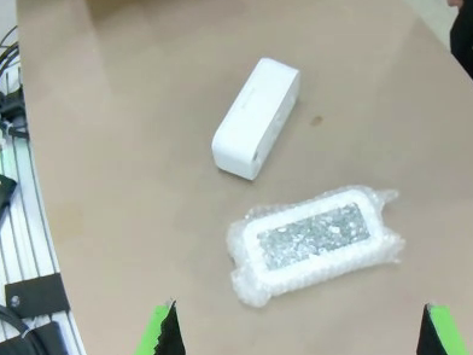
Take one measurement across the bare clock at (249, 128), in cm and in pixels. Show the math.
Real span ≈ 13.9 cm
Opposite edges: (227, 172), (283, 64)
Apparent span = √((283 - 227)² + (172 - 64)²) = 122 px
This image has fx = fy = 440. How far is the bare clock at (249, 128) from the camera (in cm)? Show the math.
Depth = focal length × real span / apparent span = 440 × 13.9 / 122 = 50.1 cm
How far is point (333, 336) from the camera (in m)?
0.438
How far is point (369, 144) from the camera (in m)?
0.529
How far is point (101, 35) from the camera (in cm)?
60.5
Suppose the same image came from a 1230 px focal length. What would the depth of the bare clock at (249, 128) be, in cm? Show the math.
Depth = focal length × real span / apparent span = 1230 × 13.9 / 122 = 140.1 cm
